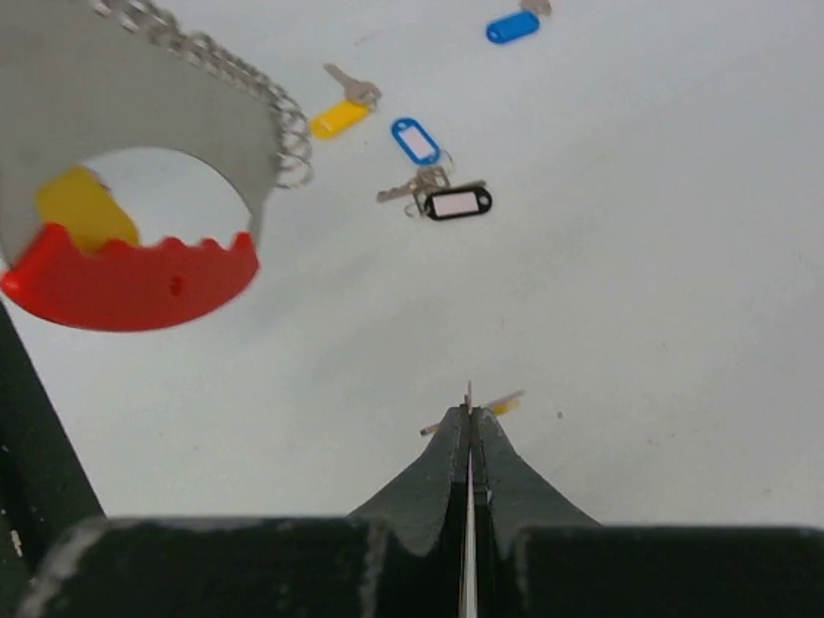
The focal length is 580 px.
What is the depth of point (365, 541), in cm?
3.4
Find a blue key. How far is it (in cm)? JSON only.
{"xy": [505, 30], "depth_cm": 46.4}
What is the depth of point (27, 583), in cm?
29.9
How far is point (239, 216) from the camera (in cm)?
38.9
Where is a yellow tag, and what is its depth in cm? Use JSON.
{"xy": [73, 201], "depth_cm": 13.8}
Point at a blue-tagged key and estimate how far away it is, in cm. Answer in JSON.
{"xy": [414, 139], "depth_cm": 41.9}
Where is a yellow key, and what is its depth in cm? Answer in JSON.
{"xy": [346, 113], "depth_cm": 42.5}
